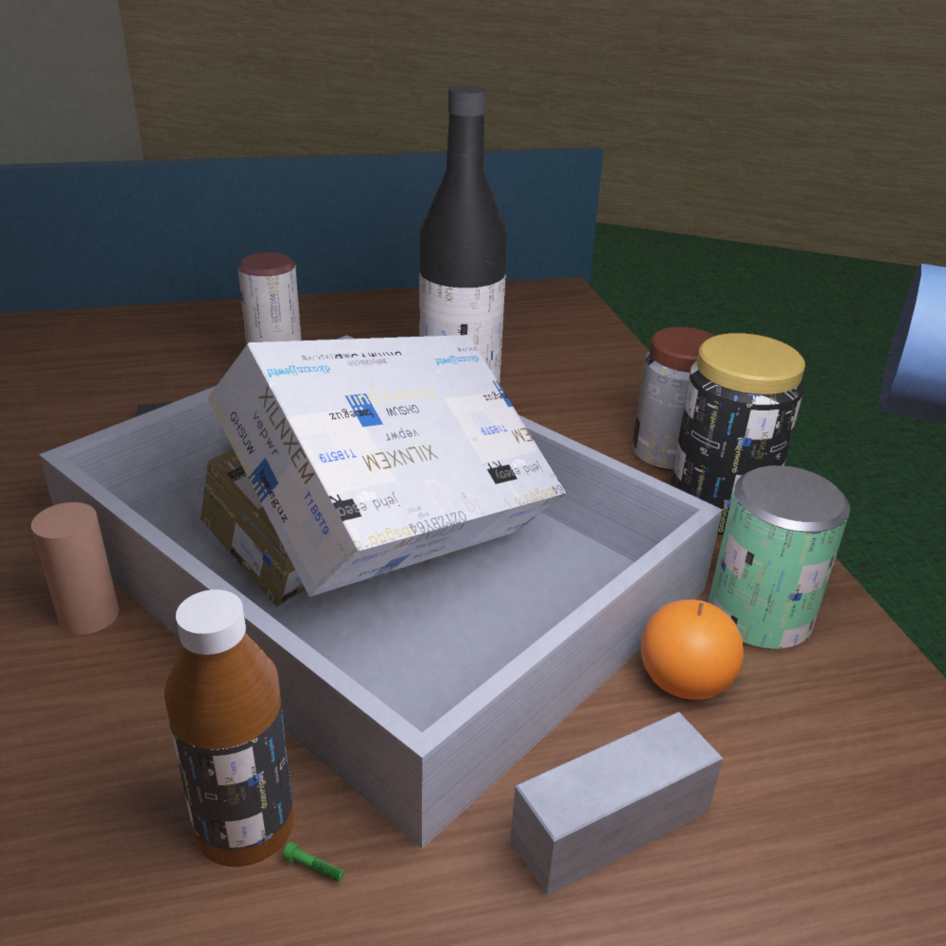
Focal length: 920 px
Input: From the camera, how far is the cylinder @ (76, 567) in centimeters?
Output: Approximately 60.0 cm
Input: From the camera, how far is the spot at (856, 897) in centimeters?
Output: Approximately 48.6 cm
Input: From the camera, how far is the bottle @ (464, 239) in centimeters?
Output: Approximately 75.8 cm
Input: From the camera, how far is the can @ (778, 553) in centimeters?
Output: Approximately 59.1 cm
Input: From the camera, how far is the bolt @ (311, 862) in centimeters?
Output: Approximately 48.4 cm
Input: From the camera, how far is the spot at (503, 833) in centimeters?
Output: Approximately 51.1 cm
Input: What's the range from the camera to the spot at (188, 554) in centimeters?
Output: Approximately 58.8 cm
